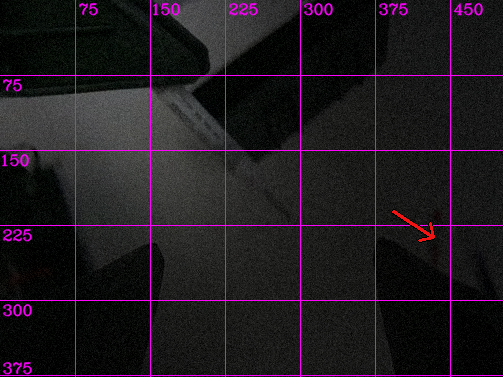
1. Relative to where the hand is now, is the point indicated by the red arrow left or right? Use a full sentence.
The point indicated by the red arrow lies to the gripper's right.
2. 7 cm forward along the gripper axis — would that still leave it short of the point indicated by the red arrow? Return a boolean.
true
